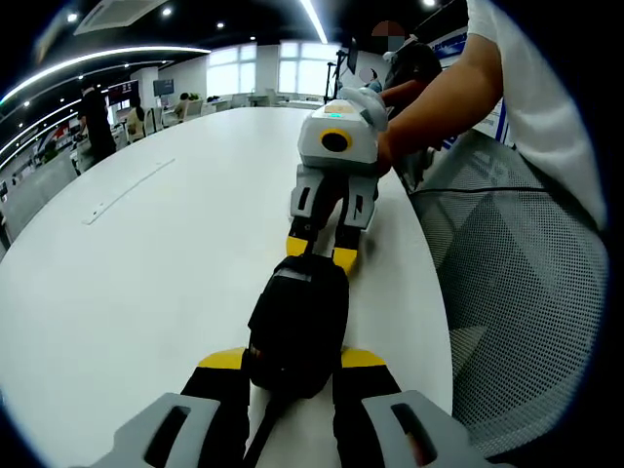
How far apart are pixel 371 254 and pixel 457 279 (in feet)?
0.422

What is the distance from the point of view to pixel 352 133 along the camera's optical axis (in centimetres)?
15.3

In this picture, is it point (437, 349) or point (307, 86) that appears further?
point (307, 86)

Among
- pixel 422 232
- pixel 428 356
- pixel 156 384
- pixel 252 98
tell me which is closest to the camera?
pixel 156 384

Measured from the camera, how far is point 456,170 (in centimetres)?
26.9

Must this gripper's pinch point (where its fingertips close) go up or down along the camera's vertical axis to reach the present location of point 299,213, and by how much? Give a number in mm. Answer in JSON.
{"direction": "up", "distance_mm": 92}

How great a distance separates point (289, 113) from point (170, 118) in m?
3.521

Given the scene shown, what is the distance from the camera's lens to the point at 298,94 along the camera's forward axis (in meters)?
4.354

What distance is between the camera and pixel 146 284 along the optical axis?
0.586 feet

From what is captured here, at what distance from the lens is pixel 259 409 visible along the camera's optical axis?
11.4 cm

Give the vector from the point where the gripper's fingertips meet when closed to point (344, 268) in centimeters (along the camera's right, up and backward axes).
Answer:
(3.8, 3.7, -7.8)

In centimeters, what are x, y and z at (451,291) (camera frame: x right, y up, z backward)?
(19.8, -5.9, -21.5)

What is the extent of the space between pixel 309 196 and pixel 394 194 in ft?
0.792

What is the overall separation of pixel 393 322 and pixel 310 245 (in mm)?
111

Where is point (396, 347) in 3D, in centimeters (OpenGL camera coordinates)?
(8.5, -9.0, -15.5)

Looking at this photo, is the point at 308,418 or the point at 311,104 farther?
the point at 311,104

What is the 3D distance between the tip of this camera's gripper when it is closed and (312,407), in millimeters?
59

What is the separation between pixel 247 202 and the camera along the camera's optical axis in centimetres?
30.2

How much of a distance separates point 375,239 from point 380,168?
93mm

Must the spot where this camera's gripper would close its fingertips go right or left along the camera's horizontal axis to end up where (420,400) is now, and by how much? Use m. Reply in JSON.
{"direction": "right", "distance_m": 0.039}

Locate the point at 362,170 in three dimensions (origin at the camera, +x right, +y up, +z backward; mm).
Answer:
(62, 78, -195)

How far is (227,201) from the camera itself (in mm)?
302

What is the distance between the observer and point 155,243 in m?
0.224

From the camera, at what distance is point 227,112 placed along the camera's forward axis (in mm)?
1208

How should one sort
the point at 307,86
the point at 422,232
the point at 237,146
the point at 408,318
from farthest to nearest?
the point at 307,86
the point at 237,146
the point at 422,232
the point at 408,318

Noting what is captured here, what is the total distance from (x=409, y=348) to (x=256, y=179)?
1.143 ft

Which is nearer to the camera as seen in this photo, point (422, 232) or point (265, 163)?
point (422, 232)
